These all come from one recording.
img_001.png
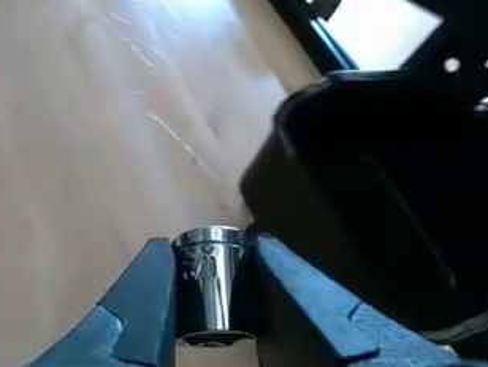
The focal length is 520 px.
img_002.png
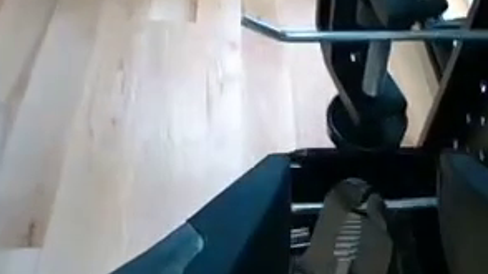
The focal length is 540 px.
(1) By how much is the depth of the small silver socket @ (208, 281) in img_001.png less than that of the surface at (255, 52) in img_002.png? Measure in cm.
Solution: 40.7cm
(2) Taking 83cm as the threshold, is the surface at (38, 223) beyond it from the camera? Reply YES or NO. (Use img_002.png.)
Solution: NO
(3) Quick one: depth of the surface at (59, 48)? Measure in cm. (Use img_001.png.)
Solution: 29.3cm
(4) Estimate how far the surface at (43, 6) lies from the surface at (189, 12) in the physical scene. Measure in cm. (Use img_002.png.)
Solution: 13.5cm
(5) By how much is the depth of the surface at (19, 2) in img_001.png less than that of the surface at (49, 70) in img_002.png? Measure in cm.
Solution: 17.5cm
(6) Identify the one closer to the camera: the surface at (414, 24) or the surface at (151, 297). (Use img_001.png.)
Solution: the surface at (151, 297)
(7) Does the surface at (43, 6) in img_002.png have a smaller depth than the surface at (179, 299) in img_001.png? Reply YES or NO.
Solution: NO
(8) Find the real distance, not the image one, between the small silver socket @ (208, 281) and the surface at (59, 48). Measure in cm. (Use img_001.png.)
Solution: 24.4cm
